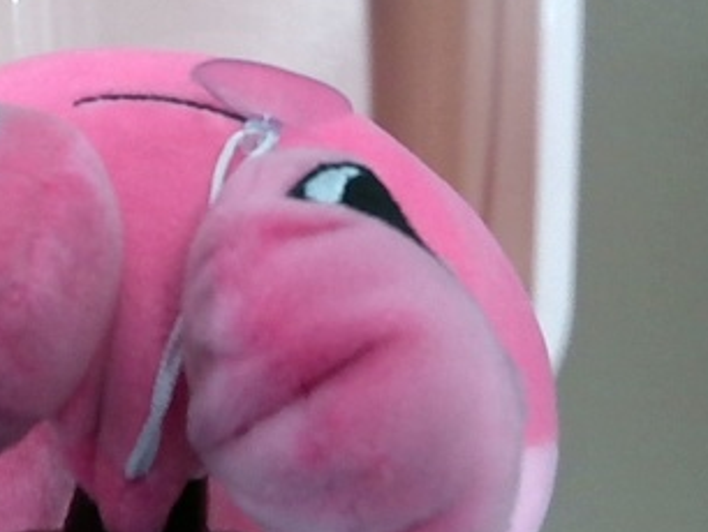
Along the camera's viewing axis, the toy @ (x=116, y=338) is 13.2 cm out.
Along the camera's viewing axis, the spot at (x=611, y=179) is 43.2 cm out.
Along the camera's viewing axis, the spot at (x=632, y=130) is 42.6 cm out.
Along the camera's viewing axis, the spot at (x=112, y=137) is 14.4 cm out.
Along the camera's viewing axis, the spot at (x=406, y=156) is 18.8 cm out.
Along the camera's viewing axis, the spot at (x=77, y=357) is 11.7 cm out.
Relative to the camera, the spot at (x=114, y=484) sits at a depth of 13.3 cm.
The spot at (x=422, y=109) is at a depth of 39.3 cm.
